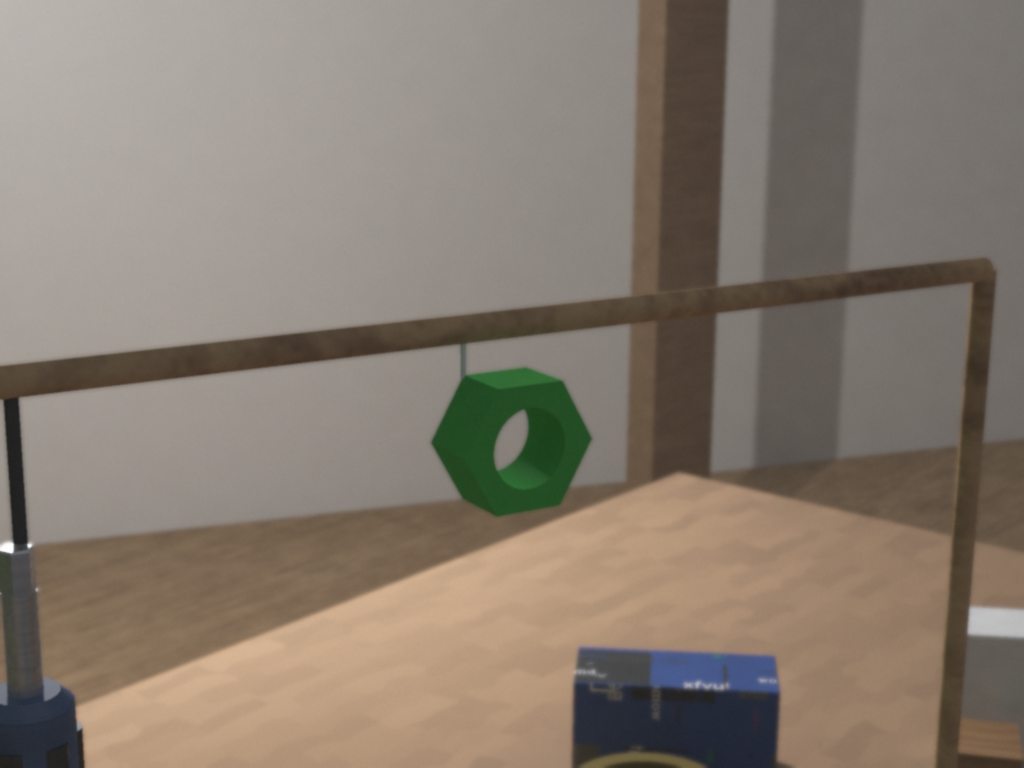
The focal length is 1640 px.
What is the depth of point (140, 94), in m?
3.24
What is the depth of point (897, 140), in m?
3.88
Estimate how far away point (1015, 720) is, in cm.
107.2
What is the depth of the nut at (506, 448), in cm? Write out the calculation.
Real span ≈ 3.6 cm
Opposite edges: (478, 507), (543, 374)
Span in pixels = √((543 − 478)² + (507 − 374)²) = 148 px
Distance from the camera = focal length × real span ÷ span in pixels = 1640 × 3.6 ÷ 148 = 39.9 cm
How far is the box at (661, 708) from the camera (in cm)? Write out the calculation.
Real span ≈ 12.9 cm
Opposite edges: (573, 707), (779, 711)
Span in pixels = √((779 − 573)² + (711 − 707)²) = 206 px
Distance from the camera = focal length × real span ÷ span in pixels = 1640 × 12.9 ÷ 206 = 102.7 cm
